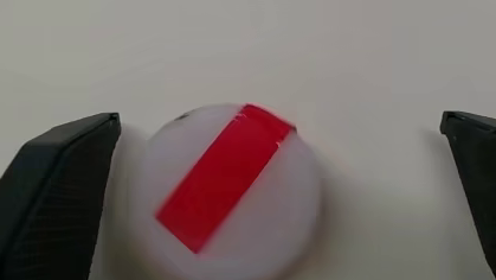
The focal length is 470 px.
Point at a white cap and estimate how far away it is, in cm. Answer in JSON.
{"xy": [231, 199], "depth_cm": 8.3}
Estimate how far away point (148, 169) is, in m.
0.088
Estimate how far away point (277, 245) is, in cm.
8.3
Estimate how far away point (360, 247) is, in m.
0.093
